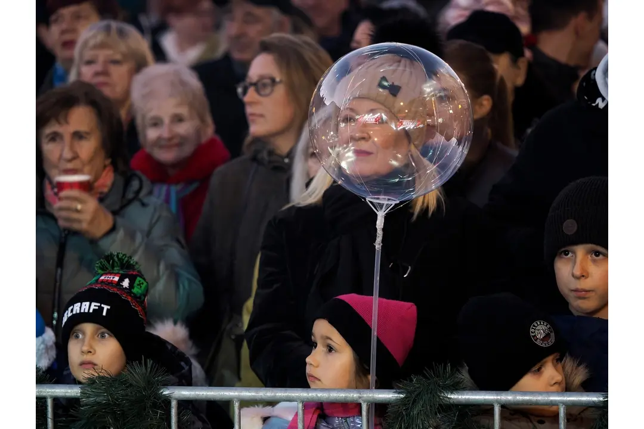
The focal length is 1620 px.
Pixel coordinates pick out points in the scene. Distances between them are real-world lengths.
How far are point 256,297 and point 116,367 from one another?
2.33 feet

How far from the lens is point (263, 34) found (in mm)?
6535

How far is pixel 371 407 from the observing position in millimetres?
5000

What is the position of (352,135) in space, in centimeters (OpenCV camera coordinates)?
(8, -22, 454)

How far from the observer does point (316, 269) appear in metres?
6.27

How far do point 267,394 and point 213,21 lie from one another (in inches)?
91.0

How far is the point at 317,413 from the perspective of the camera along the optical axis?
215 inches

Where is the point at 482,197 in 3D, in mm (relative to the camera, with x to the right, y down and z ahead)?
(615, -65, 6199)

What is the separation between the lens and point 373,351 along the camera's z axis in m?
4.96

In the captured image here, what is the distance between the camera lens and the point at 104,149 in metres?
6.68

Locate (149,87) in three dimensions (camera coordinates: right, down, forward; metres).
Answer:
(-0.71, -0.52, 6.66)

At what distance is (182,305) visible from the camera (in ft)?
21.3

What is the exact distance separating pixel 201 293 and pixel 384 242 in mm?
890

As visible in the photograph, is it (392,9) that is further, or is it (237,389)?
(392,9)

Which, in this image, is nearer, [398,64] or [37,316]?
[398,64]

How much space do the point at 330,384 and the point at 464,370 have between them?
1.61 ft

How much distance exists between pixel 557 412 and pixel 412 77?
1.43 meters

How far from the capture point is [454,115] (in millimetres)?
4566

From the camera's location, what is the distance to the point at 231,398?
188 inches

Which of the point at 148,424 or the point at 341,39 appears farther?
the point at 341,39

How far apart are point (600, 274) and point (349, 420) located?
1029mm
